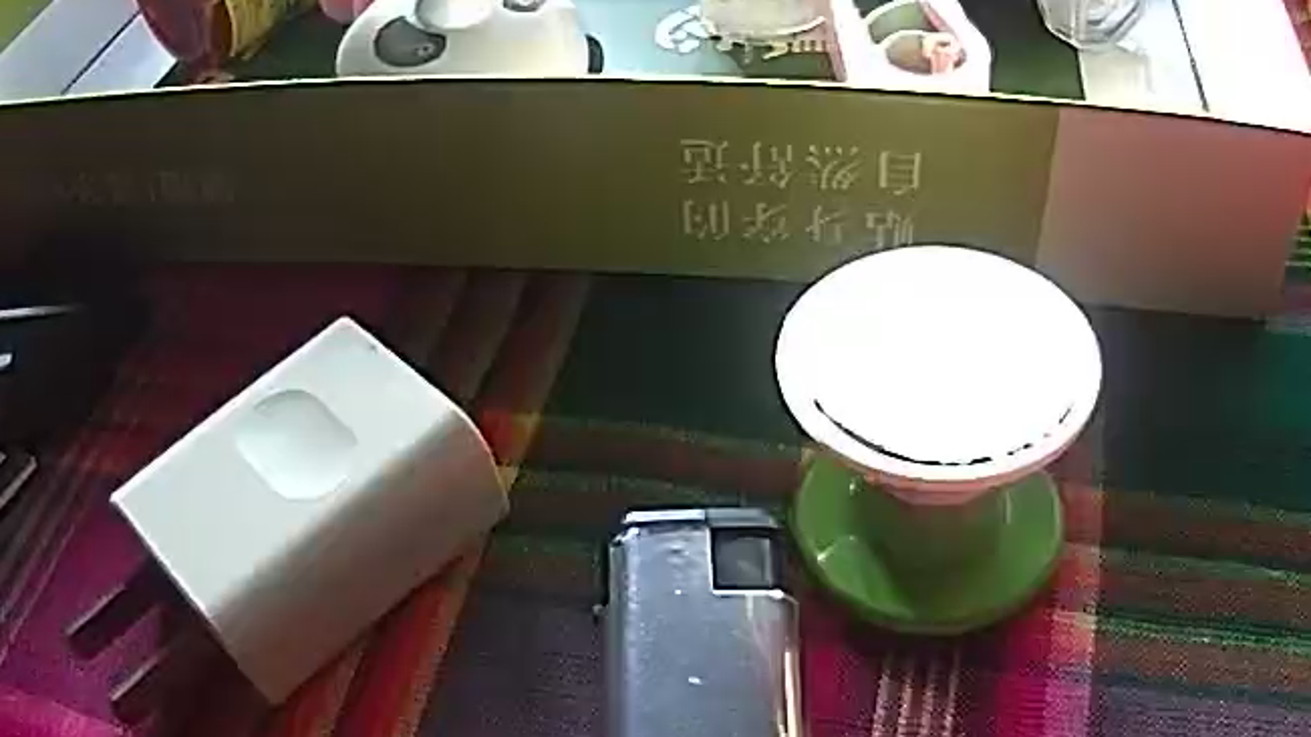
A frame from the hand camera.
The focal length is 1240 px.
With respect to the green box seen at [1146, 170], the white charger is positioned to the left in the frame.
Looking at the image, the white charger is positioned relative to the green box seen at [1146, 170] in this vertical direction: down.
